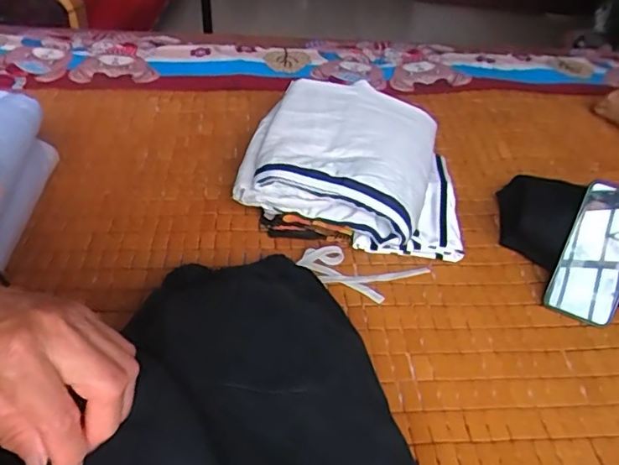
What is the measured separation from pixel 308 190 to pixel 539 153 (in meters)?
0.450

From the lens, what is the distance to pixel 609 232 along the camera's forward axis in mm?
632

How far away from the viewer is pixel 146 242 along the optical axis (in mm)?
727

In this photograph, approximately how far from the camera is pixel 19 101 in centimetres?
74.2

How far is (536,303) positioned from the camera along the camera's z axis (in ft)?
2.248

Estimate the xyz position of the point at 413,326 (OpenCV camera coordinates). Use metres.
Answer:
(0.122, 0.110, 0.644)

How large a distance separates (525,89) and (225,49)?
61.8 centimetres

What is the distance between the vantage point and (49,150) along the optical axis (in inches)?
31.59

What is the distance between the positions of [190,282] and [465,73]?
2.590 ft

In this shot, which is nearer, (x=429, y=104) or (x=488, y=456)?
(x=488, y=456)

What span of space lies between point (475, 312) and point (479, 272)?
68 mm

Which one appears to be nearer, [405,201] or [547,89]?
[405,201]

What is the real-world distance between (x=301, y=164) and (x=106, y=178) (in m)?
0.334

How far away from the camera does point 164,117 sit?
0.977 m

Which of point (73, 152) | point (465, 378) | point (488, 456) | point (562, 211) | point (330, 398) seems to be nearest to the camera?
point (330, 398)

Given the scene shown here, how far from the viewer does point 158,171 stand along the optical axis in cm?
86.0

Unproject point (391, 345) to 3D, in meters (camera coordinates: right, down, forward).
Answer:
(0.092, 0.128, 0.624)

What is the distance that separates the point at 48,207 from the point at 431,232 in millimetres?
540

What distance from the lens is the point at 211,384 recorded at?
0.393m

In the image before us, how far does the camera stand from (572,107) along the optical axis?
1016 millimetres

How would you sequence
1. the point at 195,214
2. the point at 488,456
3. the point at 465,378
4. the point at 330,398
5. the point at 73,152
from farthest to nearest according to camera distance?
the point at 73,152 > the point at 195,214 > the point at 465,378 > the point at 488,456 > the point at 330,398

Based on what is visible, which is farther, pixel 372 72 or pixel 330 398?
pixel 372 72

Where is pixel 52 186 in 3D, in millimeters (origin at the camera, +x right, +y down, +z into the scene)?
(-379, -67, 814)
